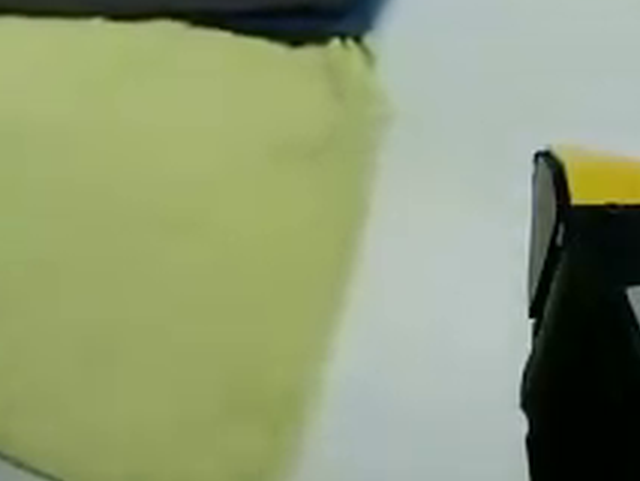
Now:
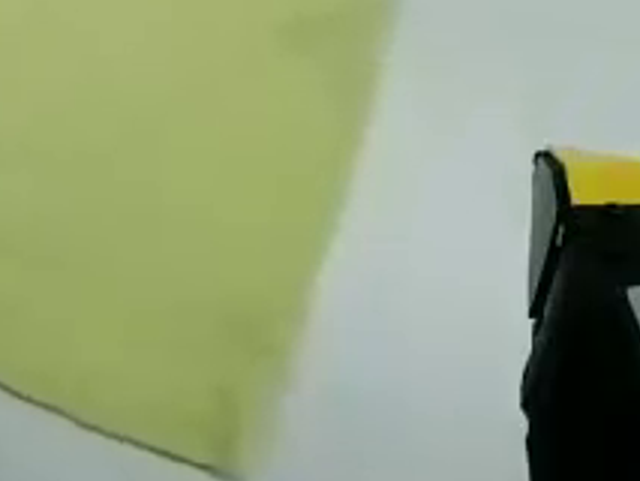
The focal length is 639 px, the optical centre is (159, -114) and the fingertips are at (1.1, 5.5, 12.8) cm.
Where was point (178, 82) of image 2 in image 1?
[187, 192]
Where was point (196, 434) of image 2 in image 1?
out of view
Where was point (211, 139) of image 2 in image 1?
[220, 244]
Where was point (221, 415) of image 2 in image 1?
out of view
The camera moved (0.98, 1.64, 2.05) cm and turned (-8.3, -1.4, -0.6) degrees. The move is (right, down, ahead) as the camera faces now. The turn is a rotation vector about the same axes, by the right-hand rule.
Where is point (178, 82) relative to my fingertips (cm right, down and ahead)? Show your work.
Match in image 1: (187, 192)
Lens distortion: too large to triangulate
Depth ≈ 26.4 cm
Right of the camera ≈ 0.8 cm
Down from the camera ≈ 8.4 cm
From the fingertips = (right, down, depth) - fingertips = (0.8, 8.4, 26.4) - (1.1, 5.5, 12.8) = (-0.3, 2.9, 13.6) cm
Would closing now pinch that exact spot? no
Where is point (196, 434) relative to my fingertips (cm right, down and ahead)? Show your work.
Match in image 1: out of view, so can't triangulate
Depth ≈ 14.1 cm
Right of the camera ≈ 1.1 cm
Down from the camera ≈ 16.8 cm
From the fingertips = (right, down, depth) - fingertips = (1.1, 16.8, 14.1) - (1.1, 5.5, 12.8) = (0.0, 11.3, 1.3) cm
Would closing now pinch that exact spot? no
